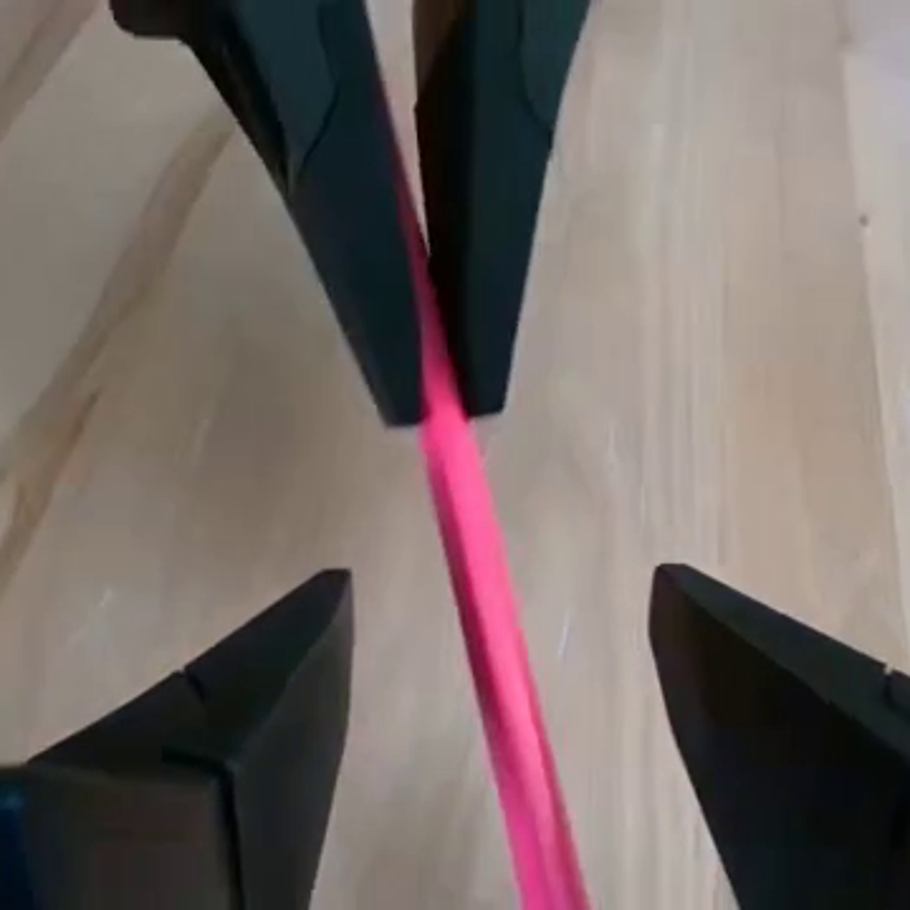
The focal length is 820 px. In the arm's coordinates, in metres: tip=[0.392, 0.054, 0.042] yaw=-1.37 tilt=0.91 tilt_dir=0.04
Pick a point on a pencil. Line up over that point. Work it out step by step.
Pencil: pixel (484, 595)
Going straight down, the gripper lands at: (418, 697)
Offset right in the image ~ -0.006 m, ignoring height (the point only appears right of the landing spot because of the viewpoint)
Offset up in the image ~ -0.005 m, ignoring height (the point only appears above the landing spot because of the viewpoint)
Image right, in the arm's axes = (cos(yaw), sin(yaw)) = (cos(-1.37), sin(-1.37)) = (0.199, -0.980)
Image up, in the arm's axes = (-sin(yaw), cos(yaw)) = (0.980, 0.199)
Move = offset right * image right + offset up * image up = -0.006 * (0.199, -0.980) + (-0.005) * (0.980, 0.199) = (-0.006, 0.005) m
Target = tip + move = (0.392, 0.054) + (-0.006, 0.005) = (0.386, 0.059) m
Length of the move = sqrt((-0.006)**2 + 0.005**2) = 0.008 m
Already lined up (within 0.02 m)? 0.008 < 0.02, so yes
